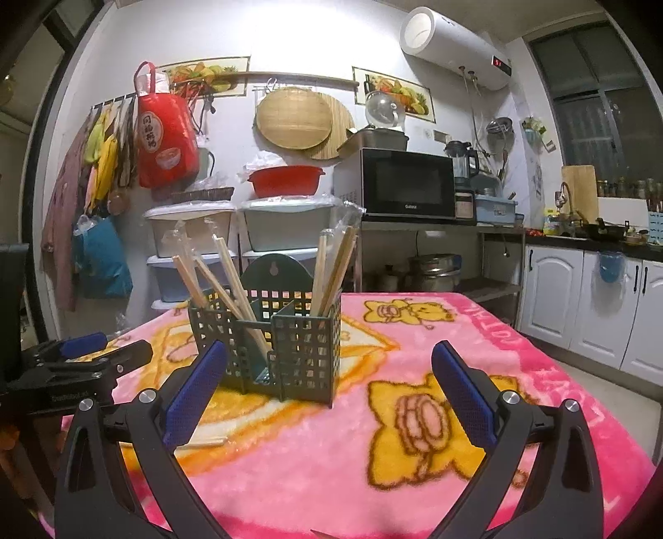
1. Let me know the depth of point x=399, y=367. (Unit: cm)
Close to 32.1 centimetres.
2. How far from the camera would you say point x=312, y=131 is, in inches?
43.2 inches, roughly.
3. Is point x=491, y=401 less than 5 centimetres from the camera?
Nope.
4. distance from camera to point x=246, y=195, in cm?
Approximately 107.6 centimetres.
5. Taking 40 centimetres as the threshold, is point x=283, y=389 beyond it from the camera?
Nope.
